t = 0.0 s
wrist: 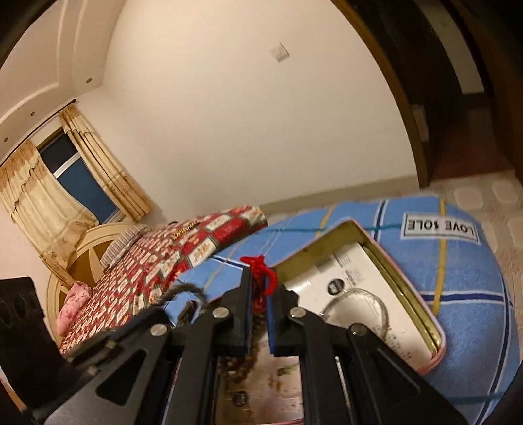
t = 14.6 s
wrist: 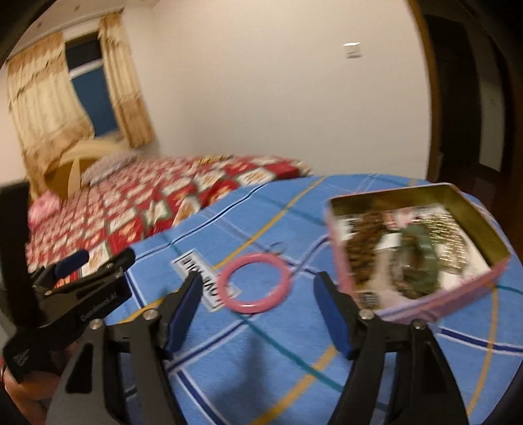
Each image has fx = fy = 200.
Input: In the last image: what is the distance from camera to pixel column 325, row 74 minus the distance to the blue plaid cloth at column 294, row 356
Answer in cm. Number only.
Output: 81.3
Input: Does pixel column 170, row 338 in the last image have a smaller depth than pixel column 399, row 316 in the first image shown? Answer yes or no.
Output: yes
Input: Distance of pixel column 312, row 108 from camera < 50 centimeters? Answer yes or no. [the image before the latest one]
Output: no
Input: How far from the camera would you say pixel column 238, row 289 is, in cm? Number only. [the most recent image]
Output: 20.0
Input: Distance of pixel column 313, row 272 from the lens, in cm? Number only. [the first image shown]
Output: 20.3
